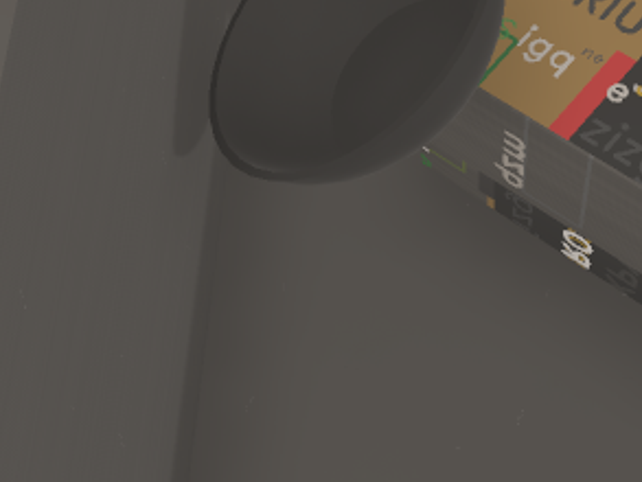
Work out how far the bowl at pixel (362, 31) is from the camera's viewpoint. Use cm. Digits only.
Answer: 46.5
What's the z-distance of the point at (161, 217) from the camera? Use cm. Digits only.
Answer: 41.9
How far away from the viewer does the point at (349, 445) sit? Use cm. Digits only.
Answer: 46.5
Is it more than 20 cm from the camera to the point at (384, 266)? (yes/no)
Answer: yes
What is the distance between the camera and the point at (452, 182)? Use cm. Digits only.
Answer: 50.9
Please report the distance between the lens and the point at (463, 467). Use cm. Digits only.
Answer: 45.7
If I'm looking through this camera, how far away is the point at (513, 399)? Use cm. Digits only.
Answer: 46.6
